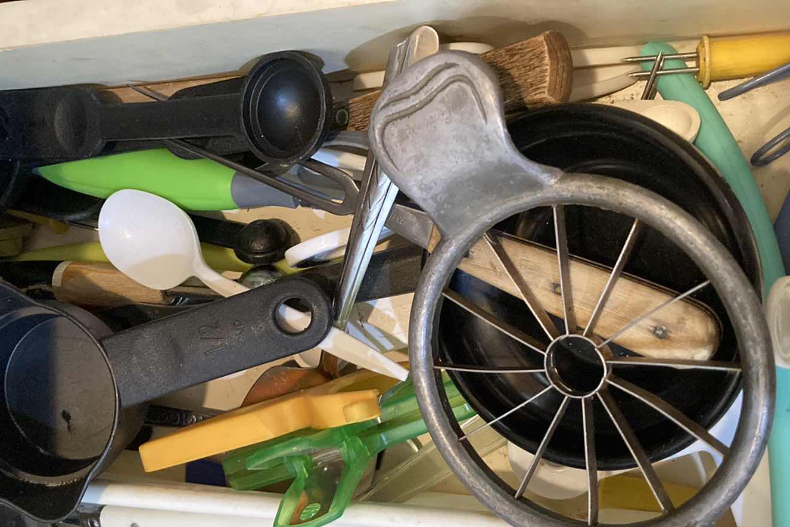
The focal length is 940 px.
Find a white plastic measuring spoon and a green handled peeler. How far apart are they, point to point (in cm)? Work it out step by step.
White plastic measuring spoon: at (180, 259), depth: about 33.5 cm
Green handled peeler: at (164, 180), depth: about 33.0 cm
Offset in the image plane: about 2.8 cm
Depth offset = 33.5 - 33.0 = 0.5 cm
Distance = sqrt(offset in the image plane^2 + depth offset^2) = sqrt(2.8^2 + 0.5^2) = 2.8 cm
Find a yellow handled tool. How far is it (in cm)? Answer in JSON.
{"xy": [271, 421], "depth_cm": 31.2}
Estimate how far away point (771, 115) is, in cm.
31.0
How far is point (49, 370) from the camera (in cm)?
35.8
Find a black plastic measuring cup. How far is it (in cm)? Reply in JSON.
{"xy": [82, 384], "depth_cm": 35.5}
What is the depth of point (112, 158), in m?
0.331
